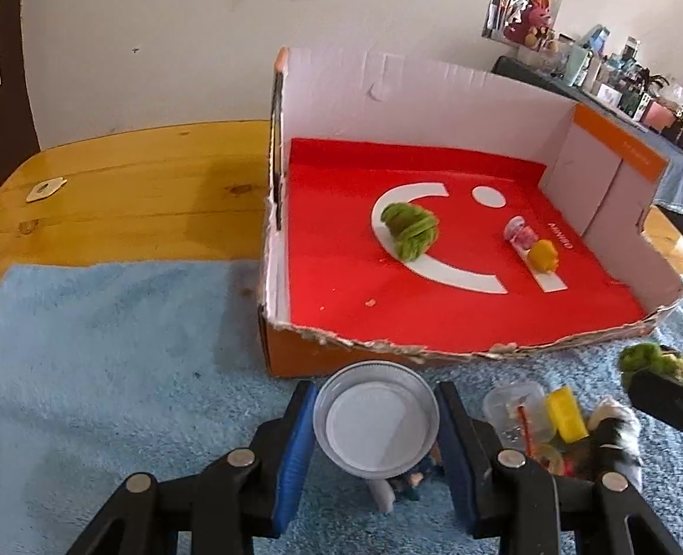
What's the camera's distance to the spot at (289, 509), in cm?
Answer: It's roughly 7.1 centimetres from the lens.
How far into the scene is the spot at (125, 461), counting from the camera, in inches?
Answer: Approximately 5.0 inches.
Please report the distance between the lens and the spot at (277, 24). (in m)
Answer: It's roughly 0.962 metres from the lens.
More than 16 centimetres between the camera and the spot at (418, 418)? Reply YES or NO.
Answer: NO
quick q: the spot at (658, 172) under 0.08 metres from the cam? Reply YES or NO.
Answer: NO
